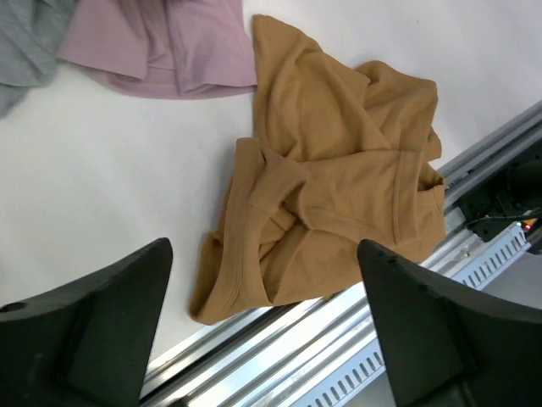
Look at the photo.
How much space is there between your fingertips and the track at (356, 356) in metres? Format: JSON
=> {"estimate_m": 0.303}
